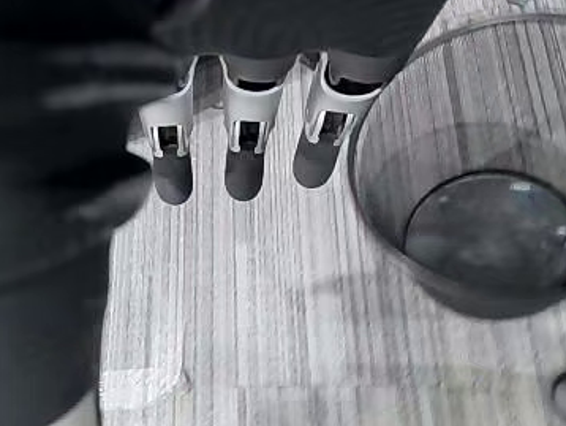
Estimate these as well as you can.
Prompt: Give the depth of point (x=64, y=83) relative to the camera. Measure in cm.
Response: I'd estimate 4.7 cm.

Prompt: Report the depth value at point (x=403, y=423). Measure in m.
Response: I'd say 0.537 m.

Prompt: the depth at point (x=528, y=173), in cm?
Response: 57.3 cm from the camera.

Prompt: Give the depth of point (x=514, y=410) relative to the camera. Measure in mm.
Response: 520 mm from the camera.

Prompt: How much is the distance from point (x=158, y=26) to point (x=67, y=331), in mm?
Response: My estimate is 40 mm.

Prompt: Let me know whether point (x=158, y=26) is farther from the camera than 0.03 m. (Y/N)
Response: Y

